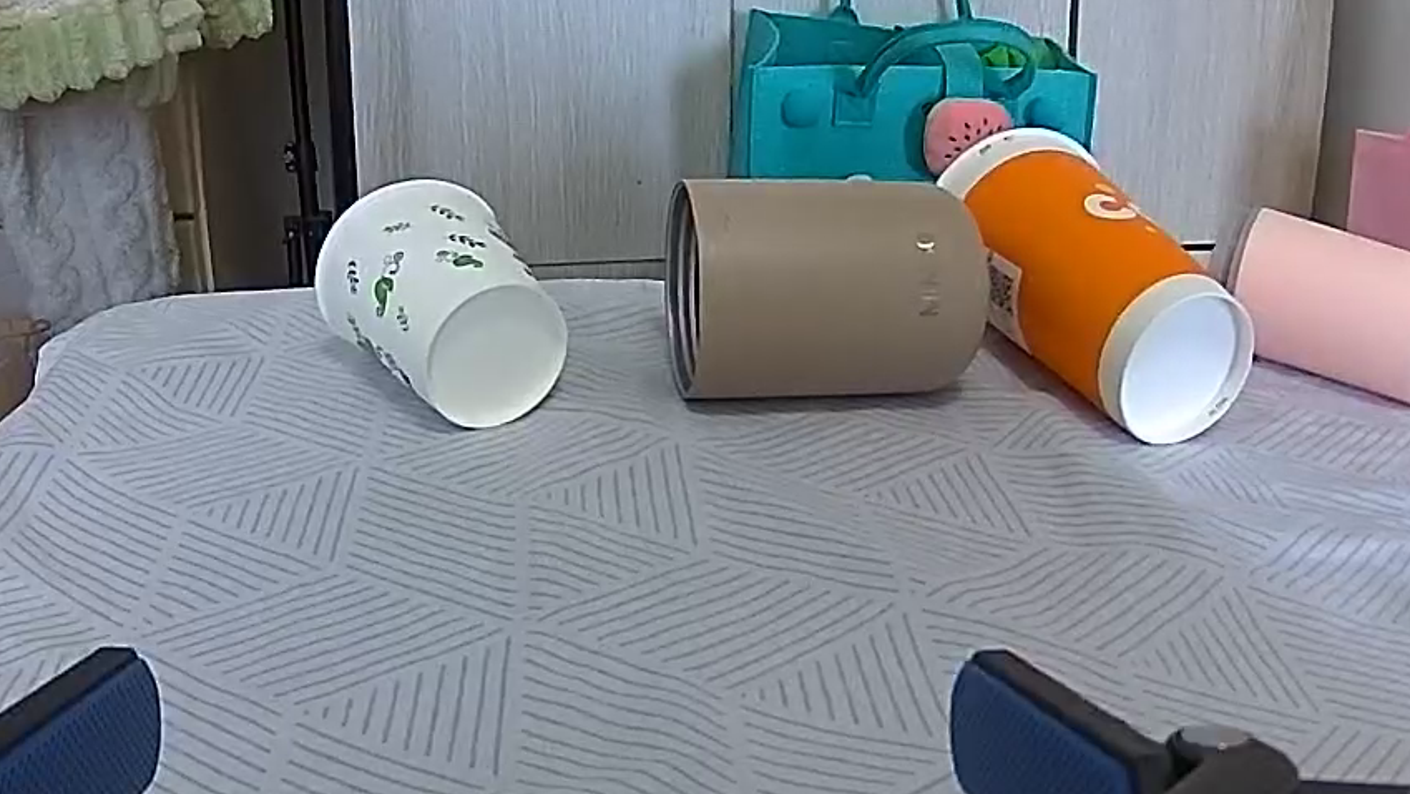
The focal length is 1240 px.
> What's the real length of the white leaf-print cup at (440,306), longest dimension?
about 3.9 in
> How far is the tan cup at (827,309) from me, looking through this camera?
about 15.5 in
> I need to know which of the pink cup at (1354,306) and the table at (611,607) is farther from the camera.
the pink cup
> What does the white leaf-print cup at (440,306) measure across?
about 2.3 in
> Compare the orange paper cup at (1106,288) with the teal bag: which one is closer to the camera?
the orange paper cup
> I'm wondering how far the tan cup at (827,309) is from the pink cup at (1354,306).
about 9.1 in
